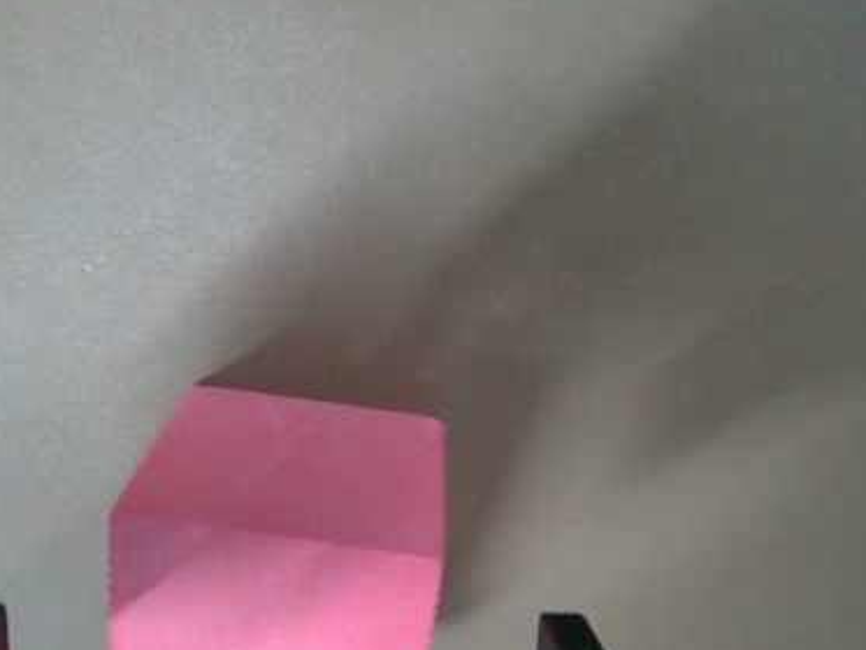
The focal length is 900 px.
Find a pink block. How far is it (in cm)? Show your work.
Position in the image: (279, 528)
Edge pixels: (112, 578), (432, 624)
Size in the image = sqrt((432 - 112)**2 + (624 - 578)**2) = 323 px
Actual size ~ 5.7 cm
Distance = focal length * actual size / size in the image = 900 * 5.7 / 323 = 15.9 cm
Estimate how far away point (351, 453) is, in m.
0.184
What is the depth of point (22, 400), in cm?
21.8
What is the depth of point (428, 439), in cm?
19.4
